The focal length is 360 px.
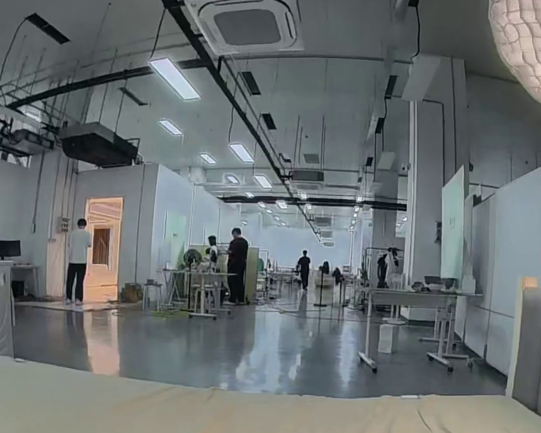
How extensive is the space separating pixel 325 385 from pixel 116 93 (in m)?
7.18

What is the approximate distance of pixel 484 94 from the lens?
20.153 ft

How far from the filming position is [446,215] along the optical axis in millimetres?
4241

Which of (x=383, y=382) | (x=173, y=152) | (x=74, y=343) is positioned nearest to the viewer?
(x=383, y=382)

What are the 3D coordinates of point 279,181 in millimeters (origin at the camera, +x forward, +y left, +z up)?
(8058, -186, 780)

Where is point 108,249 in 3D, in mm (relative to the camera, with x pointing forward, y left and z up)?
(7492, 3606, -566)

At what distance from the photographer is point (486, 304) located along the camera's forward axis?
123.11 inches

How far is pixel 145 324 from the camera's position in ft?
16.03

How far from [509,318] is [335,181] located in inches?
224.87

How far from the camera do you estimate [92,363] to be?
2848 millimetres

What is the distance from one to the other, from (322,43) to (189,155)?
12.909 feet

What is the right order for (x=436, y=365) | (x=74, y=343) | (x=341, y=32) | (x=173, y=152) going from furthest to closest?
(x=173, y=152), (x=341, y=32), (x=74, y=343), (x=436, y=365)

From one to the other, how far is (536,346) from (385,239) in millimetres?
6480

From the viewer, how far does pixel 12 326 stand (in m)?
2.38

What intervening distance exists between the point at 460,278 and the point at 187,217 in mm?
5919

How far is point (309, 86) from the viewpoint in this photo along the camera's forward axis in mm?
7301

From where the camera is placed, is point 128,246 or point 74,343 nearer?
point 74,343

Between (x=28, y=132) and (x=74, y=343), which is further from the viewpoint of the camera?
(x=28, y=132)

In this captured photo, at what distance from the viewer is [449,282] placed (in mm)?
3369

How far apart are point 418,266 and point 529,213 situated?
330.7 centimetres

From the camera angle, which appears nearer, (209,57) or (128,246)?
(209,57)

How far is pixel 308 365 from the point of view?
3029 millimetres

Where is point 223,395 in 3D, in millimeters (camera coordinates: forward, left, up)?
(922, 146, -497)
